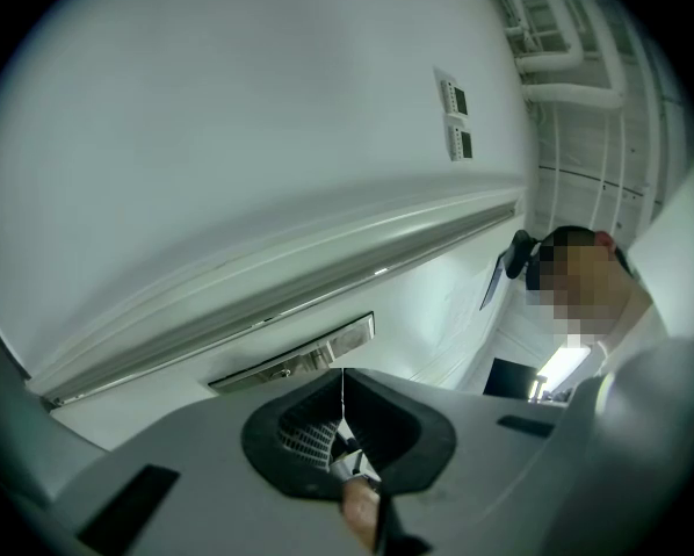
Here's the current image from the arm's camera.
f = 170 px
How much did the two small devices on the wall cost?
Can't tell from the photo

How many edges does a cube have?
Twelve edges

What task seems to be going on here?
Unclear, possibly working near a door or panel

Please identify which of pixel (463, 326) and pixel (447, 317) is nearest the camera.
pixel (447, 317)

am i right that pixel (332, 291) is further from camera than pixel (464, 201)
nope

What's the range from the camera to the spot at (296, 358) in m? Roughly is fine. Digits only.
0.29

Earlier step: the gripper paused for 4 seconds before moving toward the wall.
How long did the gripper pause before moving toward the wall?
4 seconds

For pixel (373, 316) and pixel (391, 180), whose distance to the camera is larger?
pixel (373, 316)

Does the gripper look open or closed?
It looks mostly closed, with the black fingers meeting at the top and a gap remaining between them lower down.

